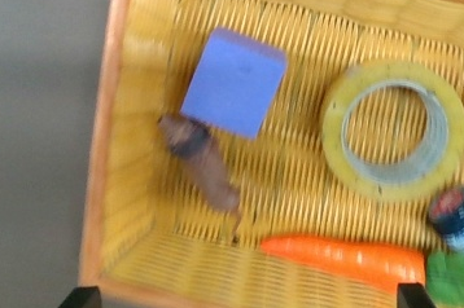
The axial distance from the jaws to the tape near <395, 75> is 22.6 centimeters.
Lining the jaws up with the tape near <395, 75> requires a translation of 9.8 centimeters right and 6.0 centimeters up.
